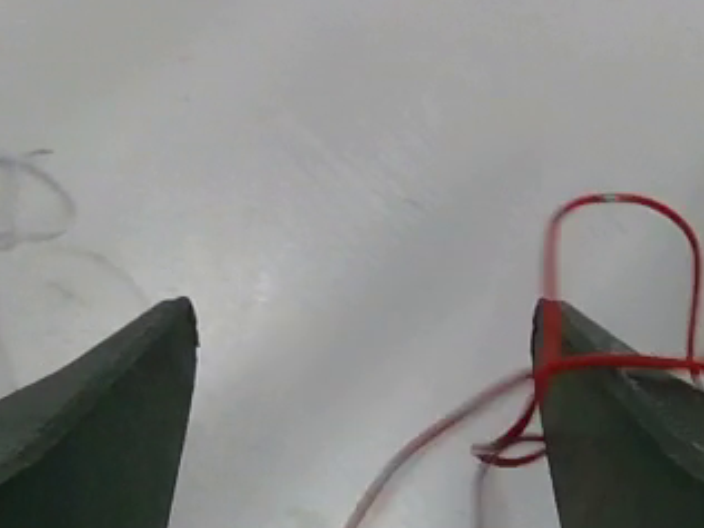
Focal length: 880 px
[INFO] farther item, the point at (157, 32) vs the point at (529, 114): point at (529, 114)
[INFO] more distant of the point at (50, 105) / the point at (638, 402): point at (50, 105)
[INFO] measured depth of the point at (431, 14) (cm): 39
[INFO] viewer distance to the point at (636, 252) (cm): 40
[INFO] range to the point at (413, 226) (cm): 36
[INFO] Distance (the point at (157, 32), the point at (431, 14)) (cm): 13
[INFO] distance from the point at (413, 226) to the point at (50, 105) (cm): 15
